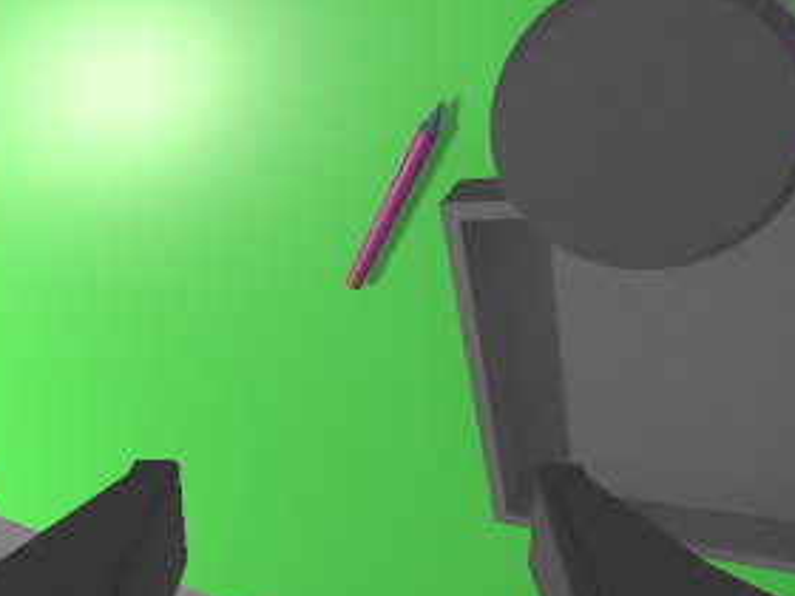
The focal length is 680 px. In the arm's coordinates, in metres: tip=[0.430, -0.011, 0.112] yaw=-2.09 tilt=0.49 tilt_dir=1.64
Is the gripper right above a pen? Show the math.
Pen: pixel (396, 197)
Going straight down, the gripper lands at: (575, 128)
Error right in the image ≈ -0.072 m
Error up in the image ≈ -0.041 m
Image right, in the arm's axes = (cos(yaw), sin(yaw)) = (cos(-2.09), sin(-2.09)) = (-0.496, -0.868)
Image up, in the arm's axes = (-sin(yaw), cos(yaw)) = (0.868, -0.496)
Move = error right × image right + error up × image up = -0.072 × (-0.496, -0.868) + (-0.041) × (0.868, -0.496) = (0.000, 0.083) m
Goal = tip + move = (0.430, -0.011) + (0.000, 0.083) = (0.430, 0.072) m
Distance to move = √(0.000² + 0.083²) = 0.083 m
Lined up (within 0.02 m)? 0.083 ≥ 0.02, so no
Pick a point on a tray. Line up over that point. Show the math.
Tray: pixel (731, 364)
Going straight down, the gripper lands at: (575, 128)
Error right in the image ≈ 0.084 m
Error up in the image ≈ -0.090 m
Image right, in the arm's axes = (cos(yaw), sin(yaw)) = (cos(-2.09), sin(-2.09)) = (-0.496, -0.868)
Image up, in the arm's axes = (-sin(yaw), cos(yaw)) = (0.868, -0.496)
Move = error right × image right + error up × image up = 0.084 × (-0.496, -0.868) + (-0.090) × (0.868, -0.496) = (-0.120, -0.028) m
Goal = tip + move = (0.430, -0.011) + (-0.120, -0.028) = (0.310, -0.039) m
Distance to move = √((-0.120)² + (-0.028)²) = 0.123 m
Lined up before moving (within 0.02 m)? 0.123 ≥ 0.02, so no
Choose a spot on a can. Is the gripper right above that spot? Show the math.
Can: pixel (660, 103)
Going straight down, the gripper lands at: (575, 128)
Error right in the image ≈ 0.029 m
Error up in the image ≈ 0.046 m
Image right, in the arm's axes = (cos(yaw), sin(yaw)) = (cos(-2.09), sin(-2.09)) = (-0.496, -0.868)
Image up, in the arm's axes = (-sin(yaw), cos(yaw)) = (0.868, -0.496)
Move = error right × image right + error up × image up = 0.029 × (-0.496, -0.868) + 0.046 × (0.868, -0.496) = (0.026, -0.048) m
Goal = tip + move = (0.430, -0.011) + (0.026, -0.048) = (0.456, -0.059) m
Distance to move = √(0.026² + (-0.048)²) = 0.055 m
Lined up (within 0.02 m)? 0.055 ≥ 0.02, so no
